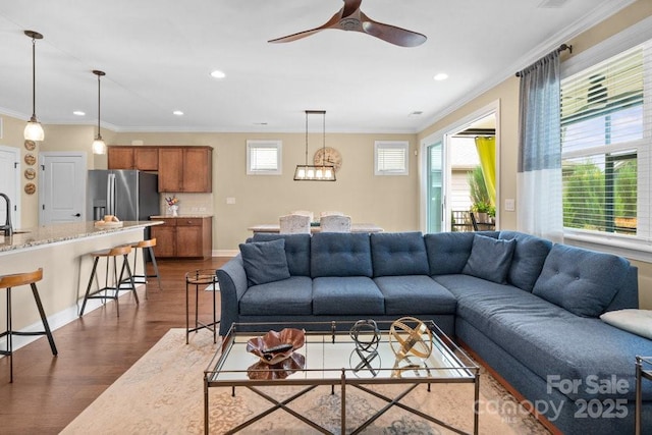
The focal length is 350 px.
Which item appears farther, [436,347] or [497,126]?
[497,126]

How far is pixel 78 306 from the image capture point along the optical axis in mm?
3674

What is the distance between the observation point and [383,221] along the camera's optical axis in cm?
760

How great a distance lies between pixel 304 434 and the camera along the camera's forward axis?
5.88 ft

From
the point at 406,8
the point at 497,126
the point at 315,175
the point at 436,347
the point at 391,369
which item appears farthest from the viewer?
the point at 315,175

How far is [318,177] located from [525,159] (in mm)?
3262

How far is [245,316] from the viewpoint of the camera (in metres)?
2.72

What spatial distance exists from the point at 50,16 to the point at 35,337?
2.74 meters

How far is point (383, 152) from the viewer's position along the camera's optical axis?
297 inches

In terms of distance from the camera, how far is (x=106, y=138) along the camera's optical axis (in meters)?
7.12

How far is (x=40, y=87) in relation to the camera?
189 inches

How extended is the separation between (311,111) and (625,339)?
17.1 feet

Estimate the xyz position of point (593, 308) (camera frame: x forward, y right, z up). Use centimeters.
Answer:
(220, 167, -57)

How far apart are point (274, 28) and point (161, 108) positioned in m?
3.55

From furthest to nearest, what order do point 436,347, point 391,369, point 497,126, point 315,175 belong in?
1. point 315,175
2. point 497,126
3. point 436,347
4. point 391,369

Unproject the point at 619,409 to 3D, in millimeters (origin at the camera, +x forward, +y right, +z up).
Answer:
(1573, 1314, -856)

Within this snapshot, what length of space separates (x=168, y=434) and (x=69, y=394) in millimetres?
866

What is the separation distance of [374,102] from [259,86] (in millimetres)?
1827

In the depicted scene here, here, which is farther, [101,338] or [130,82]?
[130,82]

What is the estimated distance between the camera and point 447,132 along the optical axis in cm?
593

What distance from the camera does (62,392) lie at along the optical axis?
7.23ft

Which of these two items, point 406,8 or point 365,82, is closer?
point 406,8

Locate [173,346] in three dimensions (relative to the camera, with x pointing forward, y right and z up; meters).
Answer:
(2.88, -1.25, -1.06)
